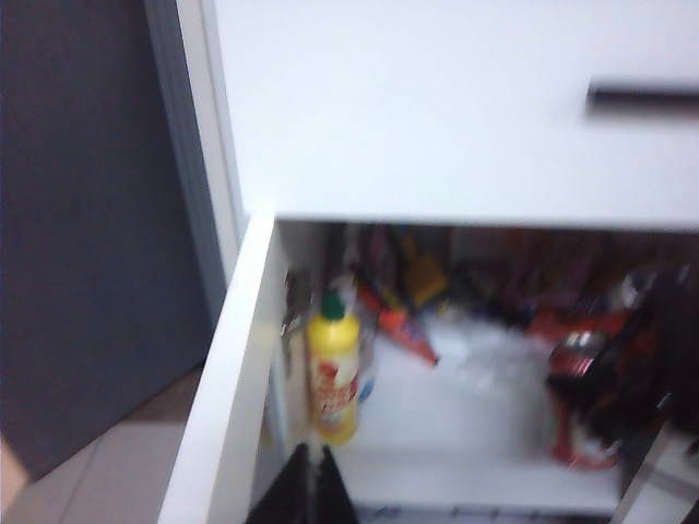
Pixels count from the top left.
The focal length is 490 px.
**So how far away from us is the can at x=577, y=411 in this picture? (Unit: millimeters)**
434

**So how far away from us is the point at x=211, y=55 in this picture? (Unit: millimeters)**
310

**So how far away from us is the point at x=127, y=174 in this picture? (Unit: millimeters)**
1101

